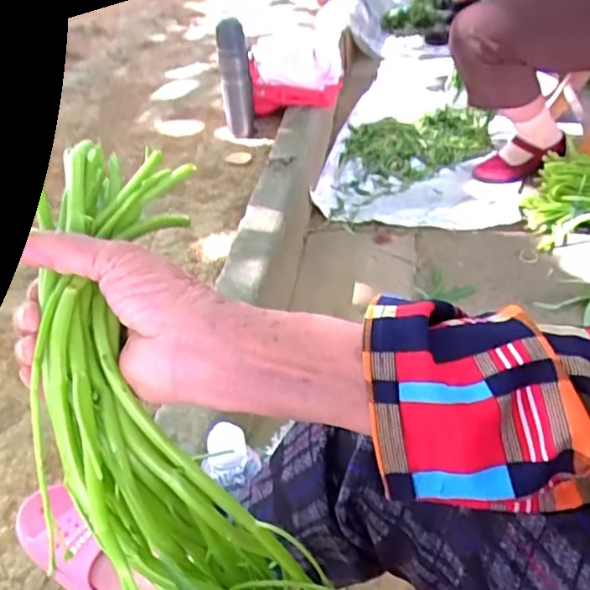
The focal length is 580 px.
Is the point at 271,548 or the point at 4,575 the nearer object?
the point at 271,548

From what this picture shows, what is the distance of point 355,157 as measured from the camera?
1461mm

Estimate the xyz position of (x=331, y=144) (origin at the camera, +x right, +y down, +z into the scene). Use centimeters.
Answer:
(9.3, -38.4, 148.0)

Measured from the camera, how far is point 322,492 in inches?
13.11

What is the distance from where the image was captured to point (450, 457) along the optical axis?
0.842ft

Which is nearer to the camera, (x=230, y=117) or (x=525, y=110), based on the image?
(x=525, y=110)

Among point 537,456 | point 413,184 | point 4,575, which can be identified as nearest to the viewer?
point 537,456

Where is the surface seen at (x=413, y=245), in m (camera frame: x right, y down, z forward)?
(0.243, -0.102, 1.188)

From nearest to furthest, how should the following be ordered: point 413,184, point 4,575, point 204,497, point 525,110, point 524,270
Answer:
point 204,497 → point 4,575 → point 524,270 → point 525,110 → point 413,184

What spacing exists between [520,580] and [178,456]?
0.563ft

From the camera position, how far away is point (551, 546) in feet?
0.89

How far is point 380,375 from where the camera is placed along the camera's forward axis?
0.26 metres

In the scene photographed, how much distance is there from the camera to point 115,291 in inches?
10.46

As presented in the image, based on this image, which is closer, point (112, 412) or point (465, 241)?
point (112, 412)

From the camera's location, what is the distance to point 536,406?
0.828 ft

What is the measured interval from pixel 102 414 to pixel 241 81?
1.22 metres

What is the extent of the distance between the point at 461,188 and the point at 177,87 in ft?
2.93

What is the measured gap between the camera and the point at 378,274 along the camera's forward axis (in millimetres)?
1161

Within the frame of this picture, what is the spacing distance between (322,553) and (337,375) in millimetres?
163

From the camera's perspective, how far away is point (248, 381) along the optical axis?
262mm

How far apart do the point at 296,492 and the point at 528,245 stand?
93.7cm

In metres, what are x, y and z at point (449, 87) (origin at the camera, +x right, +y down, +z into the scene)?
(0.417, -0.560, 1.566)

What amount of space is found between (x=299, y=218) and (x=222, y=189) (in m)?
0.20
